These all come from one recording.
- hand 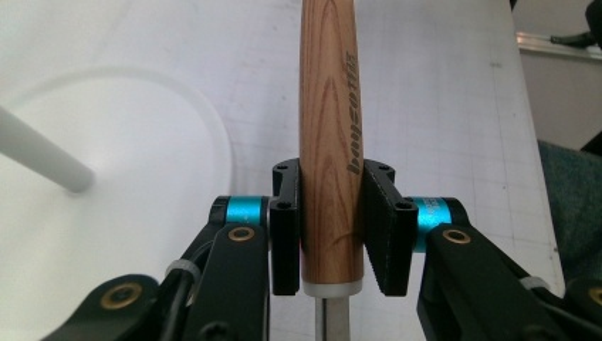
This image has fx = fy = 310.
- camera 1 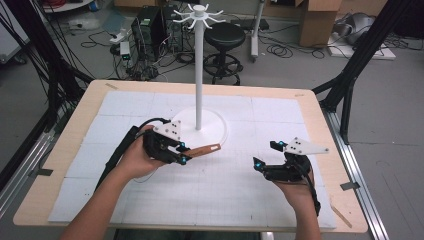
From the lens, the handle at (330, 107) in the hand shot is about 8.7 cm away.
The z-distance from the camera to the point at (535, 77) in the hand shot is 104.3 cm.
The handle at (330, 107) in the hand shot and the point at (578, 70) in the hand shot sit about 137.8 cm from each other.
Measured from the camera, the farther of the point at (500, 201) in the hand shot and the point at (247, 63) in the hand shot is the point at (247, 63) in the hand shot.
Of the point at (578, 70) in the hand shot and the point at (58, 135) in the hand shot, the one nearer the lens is the point at (58, 135) in the hand shot.
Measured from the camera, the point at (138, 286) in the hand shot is 5.6 cm away.
